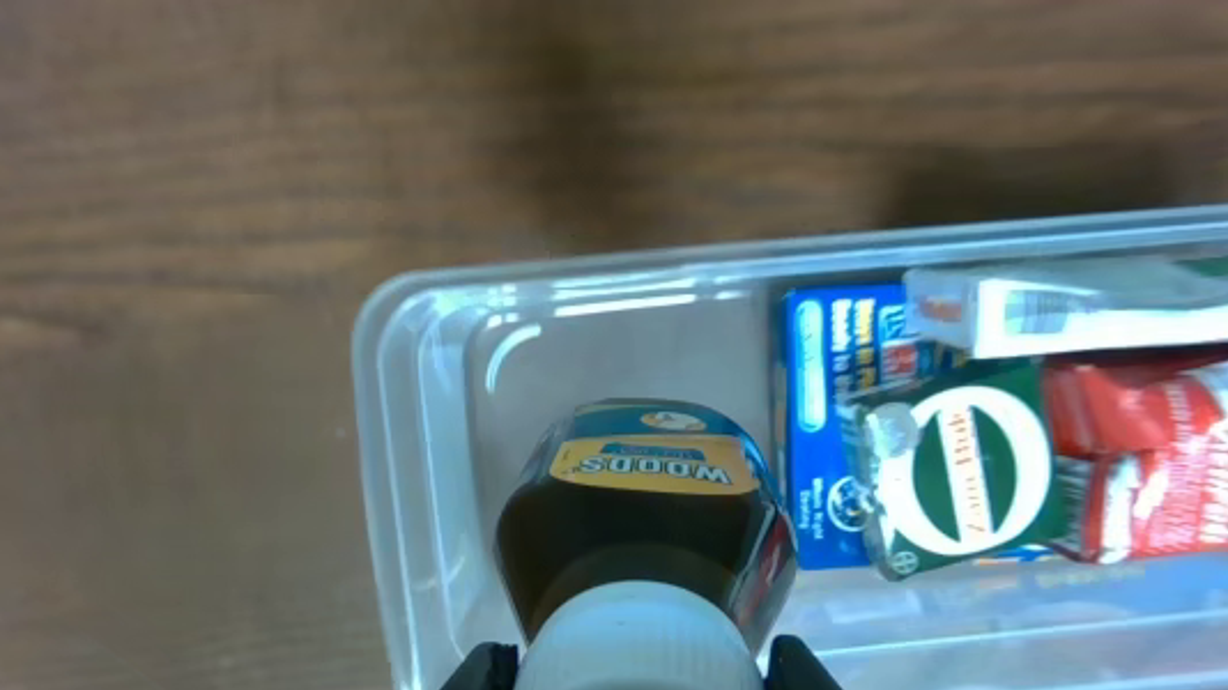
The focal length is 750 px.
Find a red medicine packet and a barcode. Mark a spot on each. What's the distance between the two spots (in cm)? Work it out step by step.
Red medicine packet: at (1196, 435), depth ≈ 22.5 cm
Barcode: at (1038, 309), depth ≈ 20.6 cm
Difference in the image plane ≈ 6.9 cm
Depth difference = 22.5 - 20.6 = 1.9 cm
Straight-line distance = √(difference in the image plane² + depth difference²) = √(6.9² + 1.9²) = 7.2 cm
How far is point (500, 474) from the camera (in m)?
0.292
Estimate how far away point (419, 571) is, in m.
0.197
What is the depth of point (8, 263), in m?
0.278
